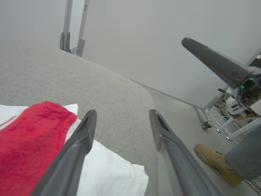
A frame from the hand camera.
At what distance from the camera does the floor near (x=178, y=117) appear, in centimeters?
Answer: 100.1 cm
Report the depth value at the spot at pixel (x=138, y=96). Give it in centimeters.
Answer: 41.1 cm
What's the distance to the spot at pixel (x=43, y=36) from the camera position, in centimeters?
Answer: 88.5 cm
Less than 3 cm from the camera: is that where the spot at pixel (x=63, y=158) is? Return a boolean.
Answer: False
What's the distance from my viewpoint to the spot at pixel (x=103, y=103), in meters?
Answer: 0.311 m
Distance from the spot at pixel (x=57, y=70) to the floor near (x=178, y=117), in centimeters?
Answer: 88.9 cm
